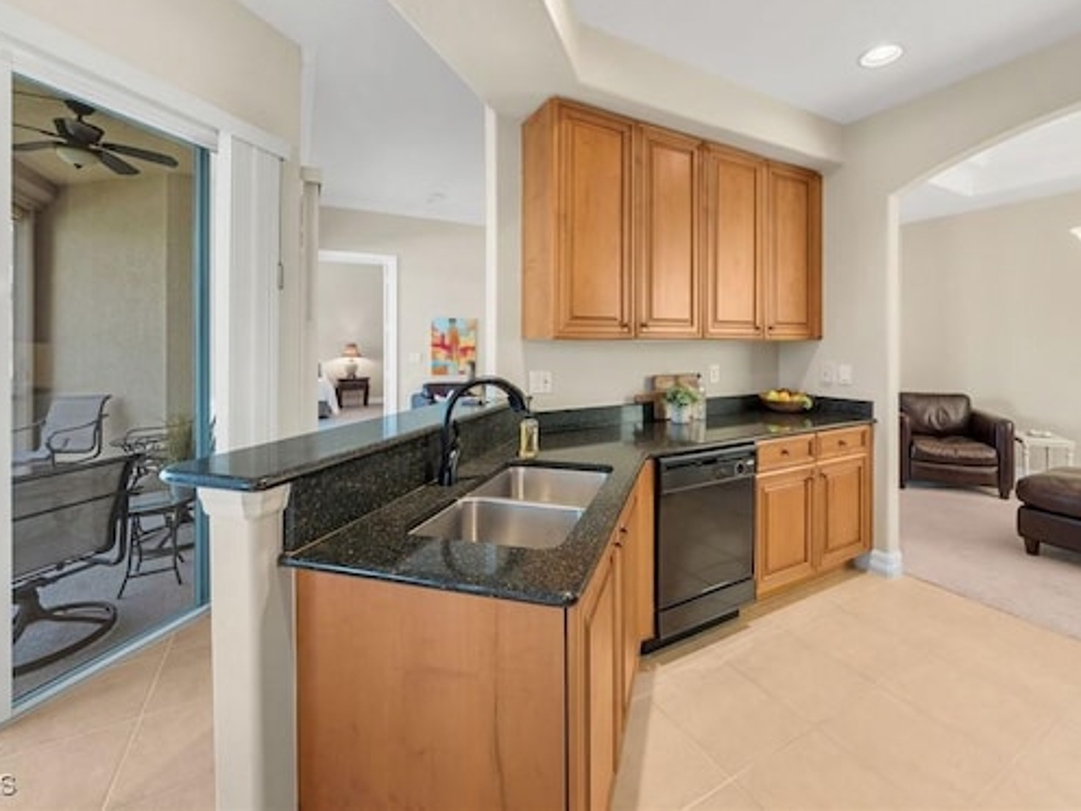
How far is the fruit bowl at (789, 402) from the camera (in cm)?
330.5
